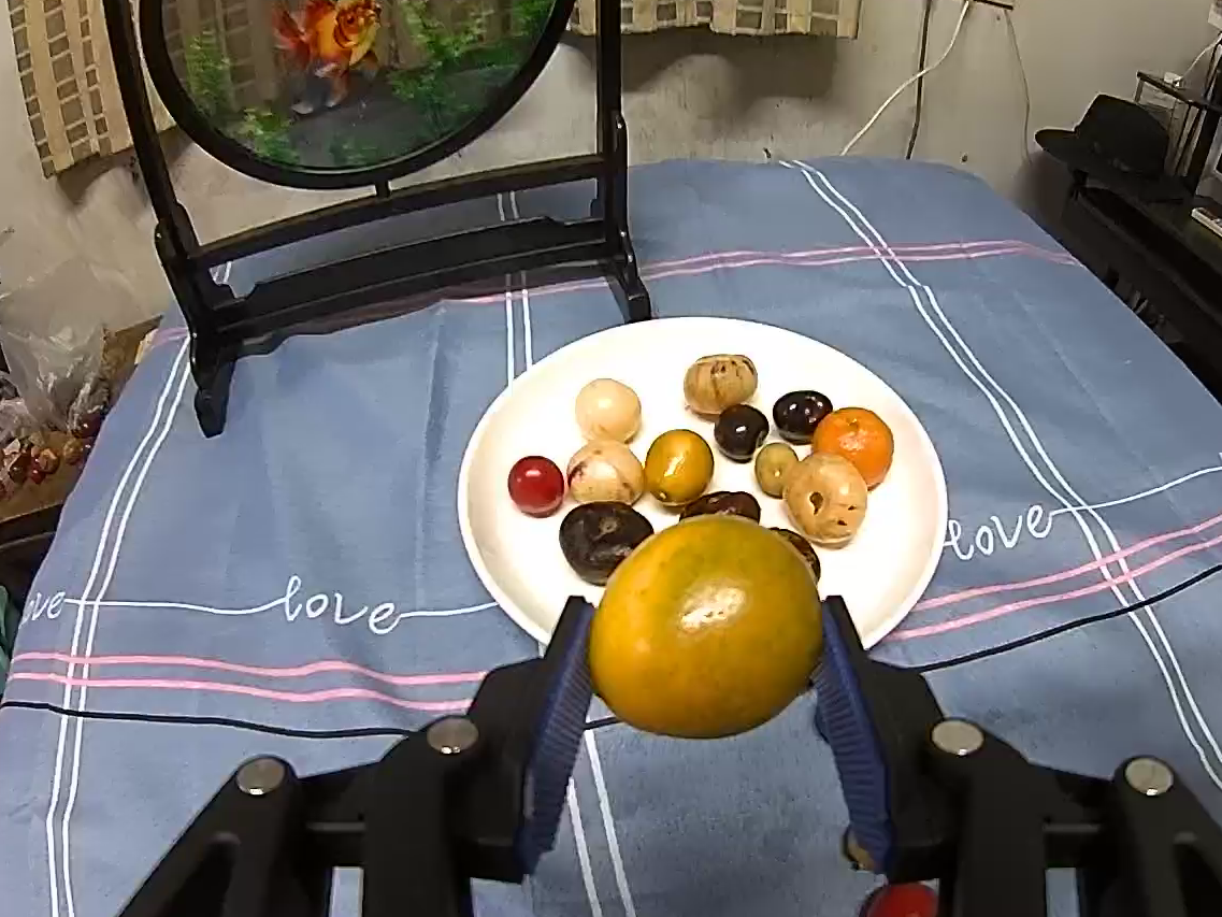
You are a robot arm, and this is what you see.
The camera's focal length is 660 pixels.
<question>Compute the depth of the yellow fruit near (704, 641) in camera coordinates. [cm]</question>
<answer>9.9 cm, roughly.</answer>
<question>From the camera's point of view, is the black framed stand near (227, 325) or the blue cloth near (274, 573) farther away?</question>
<answer>I think the black framed stand.</answer>
<question>Set the gripper width for the yellow fruit near (704, 641): how wide is it (cm)?</question>
<answer>Something like 3.8 cm.</answer>
